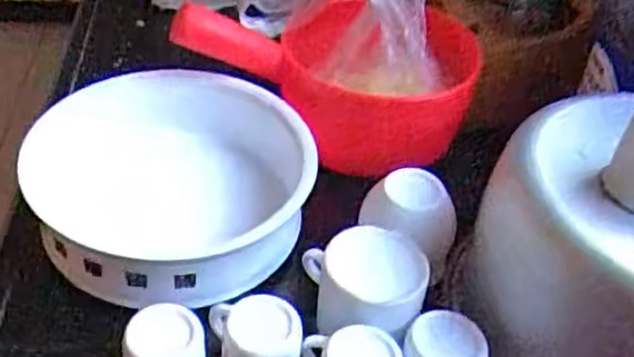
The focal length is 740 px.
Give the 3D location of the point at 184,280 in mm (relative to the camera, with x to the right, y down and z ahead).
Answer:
(-92, 71, 511)

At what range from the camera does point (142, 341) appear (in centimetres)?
46.0

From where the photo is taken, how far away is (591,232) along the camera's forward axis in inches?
17.93

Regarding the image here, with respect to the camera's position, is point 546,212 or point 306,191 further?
point 306,191

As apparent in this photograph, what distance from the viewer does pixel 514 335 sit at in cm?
47.9

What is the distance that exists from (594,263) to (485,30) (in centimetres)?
38.1

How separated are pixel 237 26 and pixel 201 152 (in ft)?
0.41

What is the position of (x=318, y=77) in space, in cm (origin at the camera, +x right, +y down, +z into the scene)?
(0.1, -9.4, 68.2)

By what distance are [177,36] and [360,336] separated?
0.32 metres

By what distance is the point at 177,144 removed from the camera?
68.3 centimetres

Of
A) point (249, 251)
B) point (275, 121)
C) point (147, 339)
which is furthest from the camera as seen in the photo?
point (275, 121)

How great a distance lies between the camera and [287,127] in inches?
25.21

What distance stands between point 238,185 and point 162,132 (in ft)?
0.28

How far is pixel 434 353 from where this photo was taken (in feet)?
1.52

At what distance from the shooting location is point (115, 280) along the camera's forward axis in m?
0.52

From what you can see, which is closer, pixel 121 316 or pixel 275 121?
pixel 121 316

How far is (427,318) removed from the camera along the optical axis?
494mm

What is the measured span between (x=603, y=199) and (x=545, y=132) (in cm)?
7.2

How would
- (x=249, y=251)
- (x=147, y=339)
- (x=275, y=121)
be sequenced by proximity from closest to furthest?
(x=147, y=339), (x=249, y=251), (x=275, y=121)

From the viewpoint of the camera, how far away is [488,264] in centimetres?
50.7

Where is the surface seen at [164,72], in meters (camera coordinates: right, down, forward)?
(-0.138, -0.095, 0.652)

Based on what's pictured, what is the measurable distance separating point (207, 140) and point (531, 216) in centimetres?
30.7

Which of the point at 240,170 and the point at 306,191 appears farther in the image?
the point at 240,170
